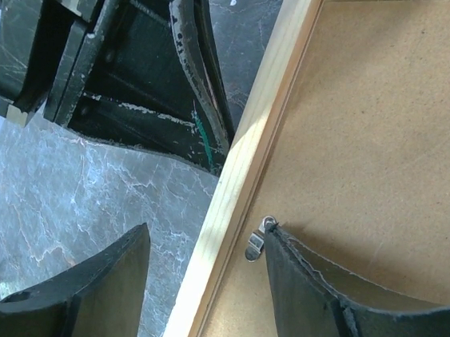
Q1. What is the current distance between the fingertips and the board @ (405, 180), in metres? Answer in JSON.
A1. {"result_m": 0.079}

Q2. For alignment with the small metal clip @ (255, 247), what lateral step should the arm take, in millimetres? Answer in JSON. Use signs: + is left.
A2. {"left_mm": -23}

